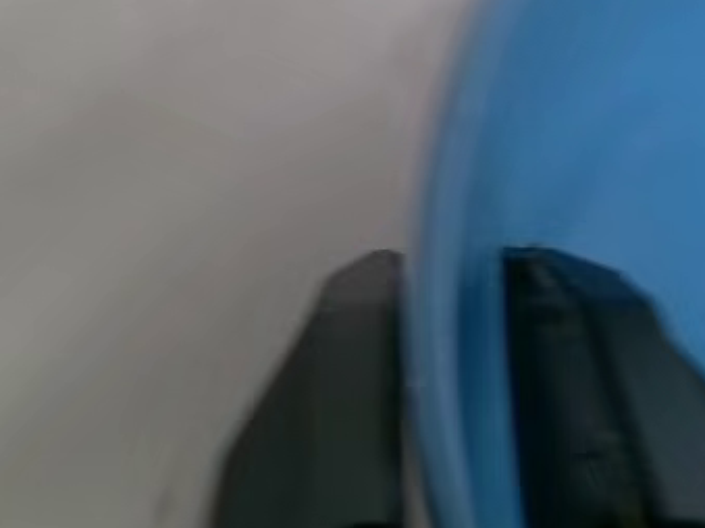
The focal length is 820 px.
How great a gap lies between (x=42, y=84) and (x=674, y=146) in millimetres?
91

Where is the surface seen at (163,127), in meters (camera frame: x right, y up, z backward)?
(-0.028, 0.020, -0.119)

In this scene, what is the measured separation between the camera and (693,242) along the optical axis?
4.38 inches

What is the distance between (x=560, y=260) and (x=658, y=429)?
21mm

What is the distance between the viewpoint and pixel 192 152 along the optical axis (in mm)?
118

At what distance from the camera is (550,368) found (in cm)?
7.1

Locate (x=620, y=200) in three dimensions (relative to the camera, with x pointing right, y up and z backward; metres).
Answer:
(0.036, 0.009, -0.109)

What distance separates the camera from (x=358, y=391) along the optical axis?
6.7 cm

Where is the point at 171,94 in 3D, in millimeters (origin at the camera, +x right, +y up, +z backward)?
(-27, 25, -120)

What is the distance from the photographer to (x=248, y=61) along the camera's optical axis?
0.122m

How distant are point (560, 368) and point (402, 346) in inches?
0.54

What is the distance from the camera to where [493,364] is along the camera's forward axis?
82 mm

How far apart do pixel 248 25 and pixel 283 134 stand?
0.062 feet

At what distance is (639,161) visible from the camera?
0.361 ft

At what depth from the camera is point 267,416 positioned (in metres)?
0.068

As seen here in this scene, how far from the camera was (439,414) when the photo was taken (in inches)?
2.95
